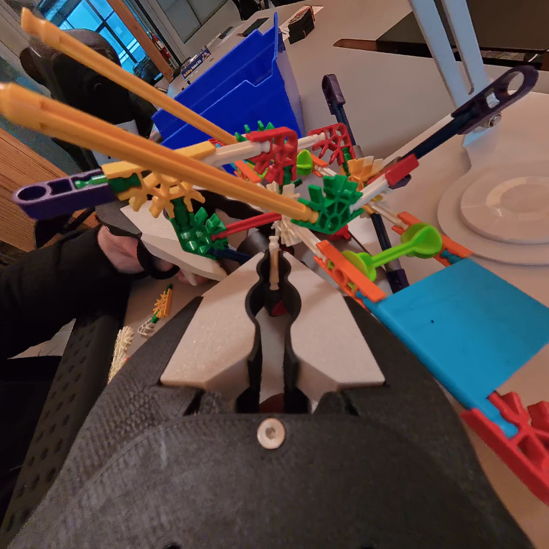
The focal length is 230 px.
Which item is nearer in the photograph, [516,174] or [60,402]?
[516,174]

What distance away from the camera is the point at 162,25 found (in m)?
4.528

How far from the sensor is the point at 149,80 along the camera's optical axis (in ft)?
14.111

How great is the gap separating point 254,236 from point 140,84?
9.5 centimetres

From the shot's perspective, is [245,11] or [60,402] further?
[245,11]

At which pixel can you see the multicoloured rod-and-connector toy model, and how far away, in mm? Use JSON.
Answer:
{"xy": [329, 205], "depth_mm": 95}

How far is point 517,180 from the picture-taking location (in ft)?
0.471

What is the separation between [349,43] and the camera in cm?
40.7

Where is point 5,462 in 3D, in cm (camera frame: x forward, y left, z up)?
(25.0, 29.2, -20.4)

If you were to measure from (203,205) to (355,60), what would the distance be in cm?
37.8

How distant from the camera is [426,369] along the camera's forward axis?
67 millimetres

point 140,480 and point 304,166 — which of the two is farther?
point 304,166

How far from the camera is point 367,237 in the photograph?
0.188m

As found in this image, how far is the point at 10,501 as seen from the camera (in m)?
0.218

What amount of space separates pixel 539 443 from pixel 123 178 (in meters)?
0.138

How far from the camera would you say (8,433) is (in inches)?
10.44

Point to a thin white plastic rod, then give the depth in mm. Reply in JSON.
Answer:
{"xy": [275, 276], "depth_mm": 131}

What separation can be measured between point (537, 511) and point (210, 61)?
176.2 centimetres

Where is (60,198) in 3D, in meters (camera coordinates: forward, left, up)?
(0.065, 0.061, 0.022)
